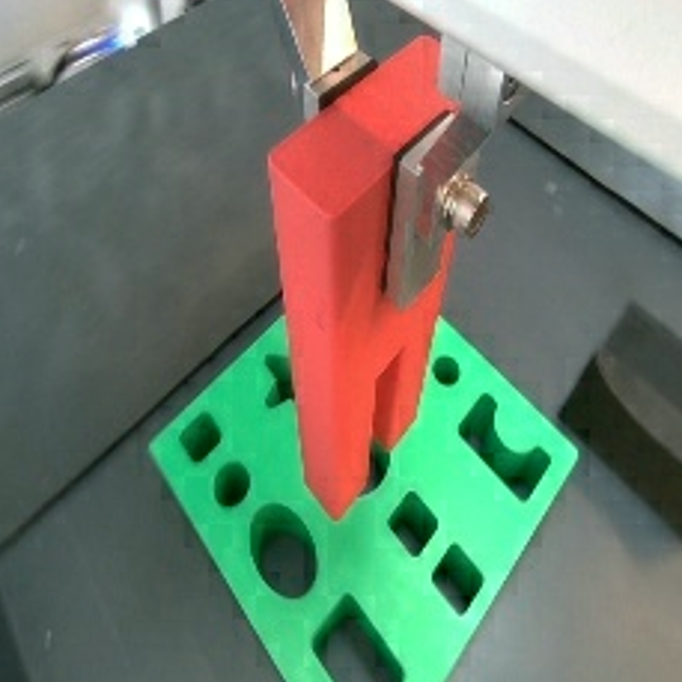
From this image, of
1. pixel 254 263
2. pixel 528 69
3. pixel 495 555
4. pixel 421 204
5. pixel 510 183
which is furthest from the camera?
pixel 510 183

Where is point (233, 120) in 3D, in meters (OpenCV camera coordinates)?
(-0.101, -0.156, 0.437)

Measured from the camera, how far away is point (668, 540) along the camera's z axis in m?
0.368

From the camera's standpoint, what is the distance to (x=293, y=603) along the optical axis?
304 mm

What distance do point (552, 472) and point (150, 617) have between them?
12.18 inches

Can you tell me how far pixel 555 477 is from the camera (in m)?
0.339

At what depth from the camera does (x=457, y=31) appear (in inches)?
3.13

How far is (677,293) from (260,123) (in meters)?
0.442

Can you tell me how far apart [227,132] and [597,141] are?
45.7 cm

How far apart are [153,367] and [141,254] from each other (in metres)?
0.075

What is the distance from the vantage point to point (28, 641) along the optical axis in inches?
13.43

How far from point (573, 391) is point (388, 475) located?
7.03 inches

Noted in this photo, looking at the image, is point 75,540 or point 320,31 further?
point 75,540

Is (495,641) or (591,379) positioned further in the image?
(591,379)

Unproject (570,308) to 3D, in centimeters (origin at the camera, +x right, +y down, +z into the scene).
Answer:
(23.2, -2.5, 46.9)

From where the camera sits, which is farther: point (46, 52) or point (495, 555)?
point (46, 52)

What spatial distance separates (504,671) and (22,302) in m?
0.420

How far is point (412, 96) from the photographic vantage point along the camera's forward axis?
0.439ft

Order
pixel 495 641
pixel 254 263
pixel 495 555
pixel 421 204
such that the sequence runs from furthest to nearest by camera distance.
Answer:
pixel 254 263 > pixel 495 641 > pixel 495 555 > pixel 421 204

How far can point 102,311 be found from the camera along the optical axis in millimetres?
393

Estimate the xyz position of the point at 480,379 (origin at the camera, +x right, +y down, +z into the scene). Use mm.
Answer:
(113, 23, 376)

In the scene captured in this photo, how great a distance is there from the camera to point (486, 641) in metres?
0.338

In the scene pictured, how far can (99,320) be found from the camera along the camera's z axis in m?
0.391
